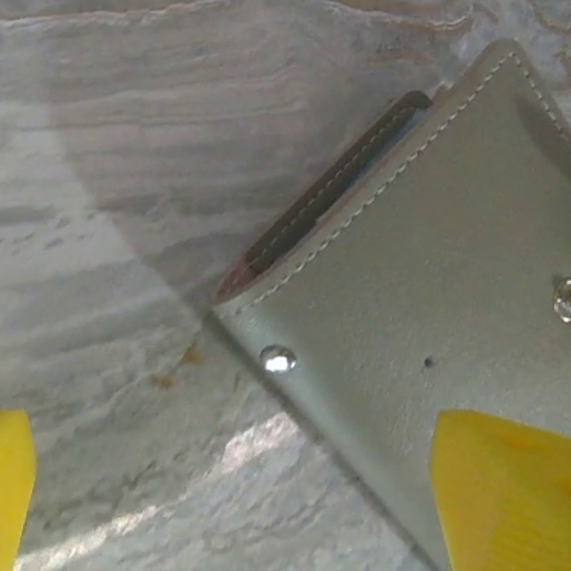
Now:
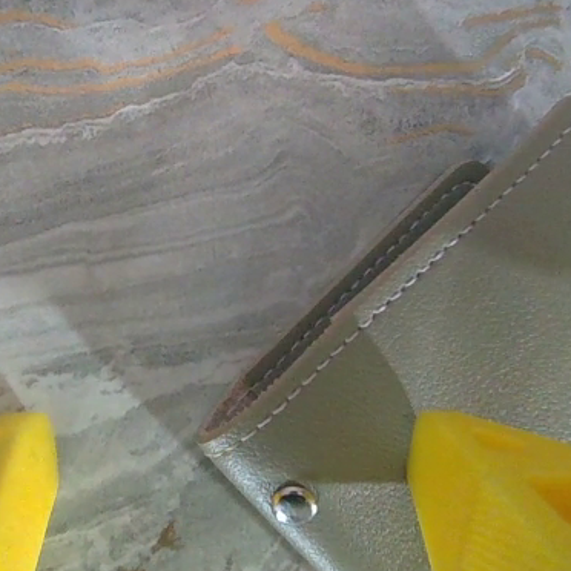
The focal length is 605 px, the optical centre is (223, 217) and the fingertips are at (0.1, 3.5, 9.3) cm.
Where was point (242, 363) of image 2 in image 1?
[255, 221]
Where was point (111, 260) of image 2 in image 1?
[158, 124]
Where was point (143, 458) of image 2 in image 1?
[176, 287]
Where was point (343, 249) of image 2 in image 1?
[334, 138]
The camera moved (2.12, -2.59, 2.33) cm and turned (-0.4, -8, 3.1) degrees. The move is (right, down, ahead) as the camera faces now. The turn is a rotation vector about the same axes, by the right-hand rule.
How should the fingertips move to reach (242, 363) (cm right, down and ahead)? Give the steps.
In image 1: (255, 221)
Lens distortion: small
Without the rotation = (255, 221) rotated by (0.4, 8, -3.1) degrees = (341, 213)
Disparity in y = 213 - 363 = -150 px
Pixels from centre = 213 - 217 = -4 px
Depth = (focal length * move down - pixels from centre * move ahead) / disparity = (605 * (-2.59) - (-4) * 2.33) / (-150) = (-1566.95 - (-9.32)) / (-150) = -1557.63 / (-150) = 10.4 cm
Right of the camera = (x - centre x) * depth / focal length = (242 - 223) * 10.4 / 605 = 0.3 cm
Down from the camera = (y - centre y) * depth / focal length = (363 - 217) * 10.4 / 605 = 2.5 cm
From the fingertips = (right, down, depth) - fingertips = (0.3, 2.5, 10.4) - (0.1, 3.5, 9.3) = (0.2, -1.0, 1.1) cm
Would closing now pinch that exact spot? maybe
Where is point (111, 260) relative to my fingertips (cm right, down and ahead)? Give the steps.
In image 1: (158, 124)
Lens distortion: small
Without the rotation = (158, 124) rotated by (0.4, 8, -3.1) degrees = (238, 122)
Disparity in y = 122 - 260 = -138 px
Pixels from centre = 122 - 217 = -95 px
Depth = (focal length * move down - pixels from centre * move ahead) / disparity = (605 * (-2.59) - (-95) * 2.33) / (-138) = (-1566.95 - (-221.35)) / (-138) = -1345.6 / (-138) = 9.8 cm
Right of the camera = (x - centre x) * depth / focal length = (111 - 223) * 9.8 / 605 = -1.8 cm
Down from the camera = (y - centre y) * depth / focal length = (260 - 217) * 9.8 / 605 = 0.7 cm
From the fingertips = (right, down, depth) - fingertips = (-1.8, 0.7, 9.8) - (0.1, 3.5, 9.3) = (-1.9, -2.8, 0.5) cm
Would closing now pinch that exact spot? no
